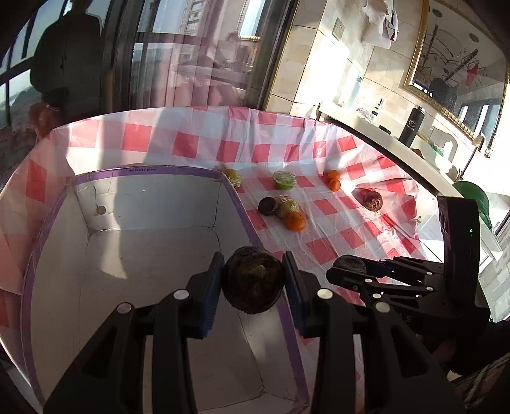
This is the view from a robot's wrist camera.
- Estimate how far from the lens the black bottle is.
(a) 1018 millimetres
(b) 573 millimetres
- (b)
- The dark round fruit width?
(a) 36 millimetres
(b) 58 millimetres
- (a)
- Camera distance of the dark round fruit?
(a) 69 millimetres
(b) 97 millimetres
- (b)
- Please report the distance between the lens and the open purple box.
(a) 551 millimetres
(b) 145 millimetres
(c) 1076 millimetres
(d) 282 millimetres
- (d)
